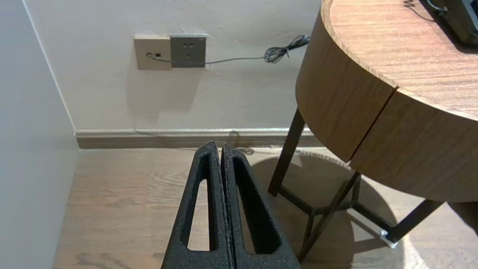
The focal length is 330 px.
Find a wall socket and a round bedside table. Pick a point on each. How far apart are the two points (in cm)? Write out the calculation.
Wall socket: pixel (187, 50), depth: about 81.1 cm
Round bedside table: pixel (397, 54), depth: about 44.8 cm
Gap in the image plane: about 32.5 cm
Depth gap = 81.1 - 44.8 = 36.3 cm
Distance = sqrt(gap in the image plane^2 + depth gap^2) = sqrt(32.5^2 + 36.3^2) = 48.7 cm
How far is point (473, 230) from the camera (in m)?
0.94
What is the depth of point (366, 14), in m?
0.51
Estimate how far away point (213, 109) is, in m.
1.00
